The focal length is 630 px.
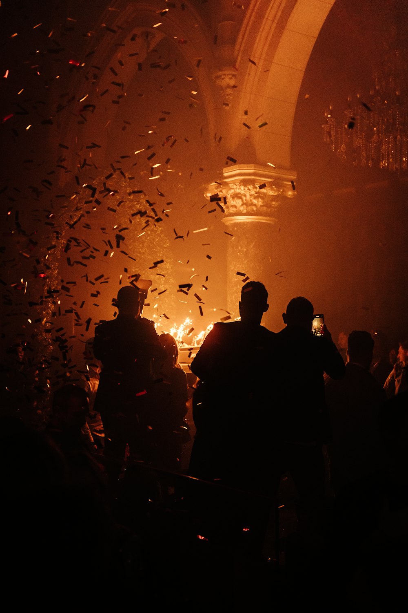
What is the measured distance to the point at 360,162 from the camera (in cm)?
973

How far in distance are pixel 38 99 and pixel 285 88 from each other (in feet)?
13.3

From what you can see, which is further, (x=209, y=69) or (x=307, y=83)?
(x=307, y=83)

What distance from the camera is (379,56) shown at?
9922 mm

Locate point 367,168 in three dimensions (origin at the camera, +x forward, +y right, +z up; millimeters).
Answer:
(10234, 2643, 2228)

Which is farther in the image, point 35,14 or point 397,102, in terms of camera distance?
point 35,14

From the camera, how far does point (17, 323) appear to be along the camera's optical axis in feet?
29.5

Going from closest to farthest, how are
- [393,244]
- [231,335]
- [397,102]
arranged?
[231,335] < [397,102] < [393,244]

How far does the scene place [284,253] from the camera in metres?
10.2

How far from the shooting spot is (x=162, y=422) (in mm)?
4418

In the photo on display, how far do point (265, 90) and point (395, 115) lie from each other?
1609mm

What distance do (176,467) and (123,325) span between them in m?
1.22

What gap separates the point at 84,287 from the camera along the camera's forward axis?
10.0m

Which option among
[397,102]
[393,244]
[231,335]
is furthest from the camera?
[393,244]

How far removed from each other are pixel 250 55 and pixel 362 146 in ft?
6.00

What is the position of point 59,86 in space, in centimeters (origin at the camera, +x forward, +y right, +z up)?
(970, -221, 335)

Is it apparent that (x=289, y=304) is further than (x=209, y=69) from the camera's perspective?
No

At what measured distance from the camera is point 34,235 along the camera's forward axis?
9.51m

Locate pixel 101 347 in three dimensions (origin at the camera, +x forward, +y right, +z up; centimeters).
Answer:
(396, -64, -26)

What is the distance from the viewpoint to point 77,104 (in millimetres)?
9719

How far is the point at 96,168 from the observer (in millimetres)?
9367

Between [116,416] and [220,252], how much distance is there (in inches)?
279

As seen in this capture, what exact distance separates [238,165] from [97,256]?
128 inches
